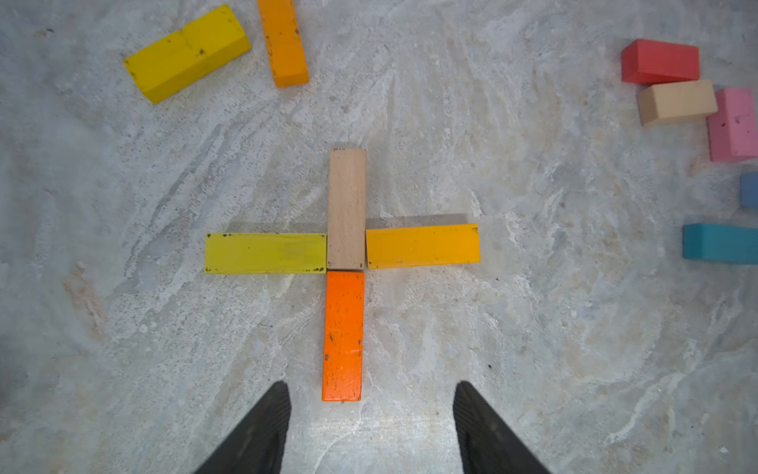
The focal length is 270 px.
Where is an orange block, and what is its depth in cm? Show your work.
Location: (346, 283)
Opposite edges: (324, 335), (362, 337)
Apparent span = sqrt((362 - 324)^2 + (337 - 335)^2) = 38 px
True span: about 2.8 cm
Depth = focal length * true span / apparent span = 270 * 2.8 / 38 = 19.9 cm
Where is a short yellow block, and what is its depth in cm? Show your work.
Location: (238, 254)
Opposite edges: (205, 253), (325, 253)
Apparent span = 325 - 205 = 120 px
True span: about 8.7 cm
Depth = focal length * true span / apparent span = 270 * 8.7 / 120 = 19.6 cm
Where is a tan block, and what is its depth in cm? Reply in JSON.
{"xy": [669, 102], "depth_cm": 23.6}
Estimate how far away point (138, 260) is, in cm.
20.4
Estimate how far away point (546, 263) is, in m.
0.230
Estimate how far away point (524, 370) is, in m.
0.221
